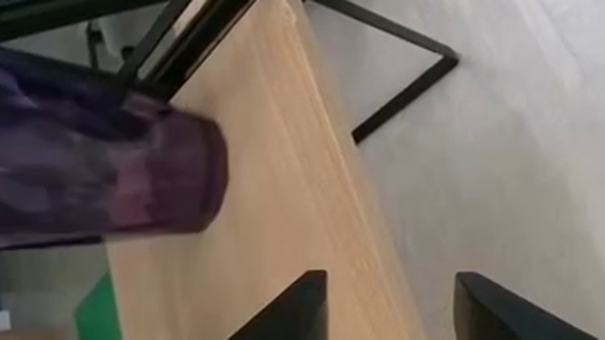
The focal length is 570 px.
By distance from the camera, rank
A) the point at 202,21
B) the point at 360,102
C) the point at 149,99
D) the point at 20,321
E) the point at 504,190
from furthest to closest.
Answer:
1. the point at 20,321
2. the point at 202,21
3. the point at 360,102
4. the point at 504,190
5. the point at 149,99

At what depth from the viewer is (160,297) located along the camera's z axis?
310mm

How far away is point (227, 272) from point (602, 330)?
195mm

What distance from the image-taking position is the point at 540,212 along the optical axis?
31.2 cm

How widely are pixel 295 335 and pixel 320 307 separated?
1.2 cm

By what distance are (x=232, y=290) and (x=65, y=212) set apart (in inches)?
3.07

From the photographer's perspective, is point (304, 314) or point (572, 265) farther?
point (572, 265)

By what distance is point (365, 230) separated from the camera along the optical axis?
0.21 metres

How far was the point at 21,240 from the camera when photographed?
0.24 m

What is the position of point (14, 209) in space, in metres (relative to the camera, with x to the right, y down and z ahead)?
(-0.110, 0.015, 0.228)

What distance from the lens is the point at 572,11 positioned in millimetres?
310

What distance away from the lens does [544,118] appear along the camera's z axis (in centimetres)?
31.6

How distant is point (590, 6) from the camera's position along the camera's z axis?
0.994ft

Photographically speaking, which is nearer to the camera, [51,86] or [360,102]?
[51,86]

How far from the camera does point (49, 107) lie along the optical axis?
23.9 centimetres

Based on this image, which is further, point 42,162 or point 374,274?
point 42,162

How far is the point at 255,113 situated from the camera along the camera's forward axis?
26.3 centimetres

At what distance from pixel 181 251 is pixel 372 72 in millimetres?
201

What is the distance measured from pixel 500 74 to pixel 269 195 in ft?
0.58

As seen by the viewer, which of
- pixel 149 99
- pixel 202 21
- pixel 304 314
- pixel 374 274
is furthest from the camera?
pixel 202 21

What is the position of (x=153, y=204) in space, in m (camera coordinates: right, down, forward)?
(-0.065, 0.015, 0.258)

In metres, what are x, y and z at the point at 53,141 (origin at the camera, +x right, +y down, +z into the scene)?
(-0.098, -0.011, 0.235)

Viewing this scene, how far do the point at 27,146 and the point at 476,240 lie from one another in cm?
24.6
